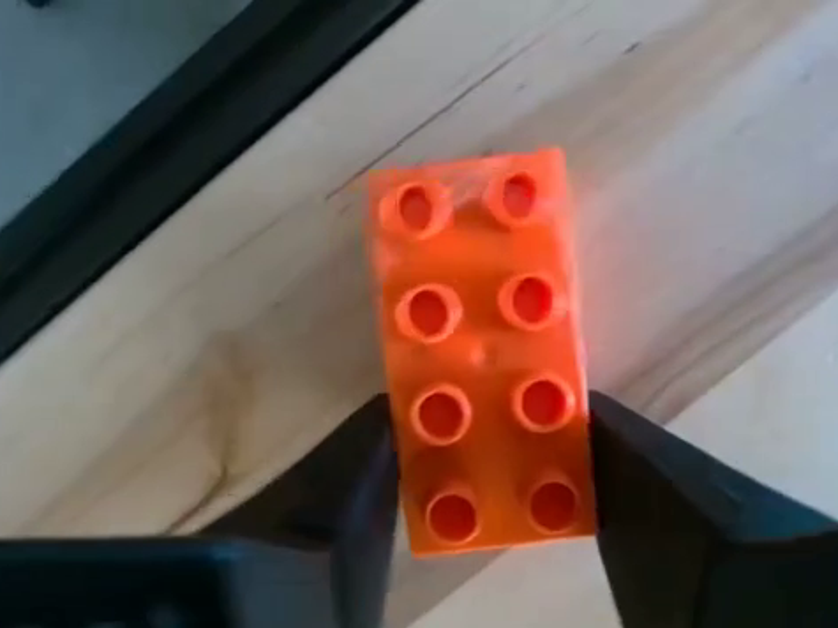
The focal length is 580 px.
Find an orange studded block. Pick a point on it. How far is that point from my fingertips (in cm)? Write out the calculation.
Where the fingertips would meet: pixel (492, 416), depth ~ 10.9 cm
Orange studded block: pixel (470, 217), depth ~ 9.2 cm
Forward = object depth - fingertip depth = 9.2 - 10.9 = -1.7 cm
Right of the fingertips ~ -0.5 cm
Down from the fingertips ~ -3.5 cm
Distance = sqrt(forward**2 + right**2 + down**2) = sqrt((-1.7)**2 + (-0.5)**2 + (-3.5)**2) = 3.9 cm
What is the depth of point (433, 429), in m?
0.09
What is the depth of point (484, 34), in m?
0.11
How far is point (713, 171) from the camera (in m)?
0.11
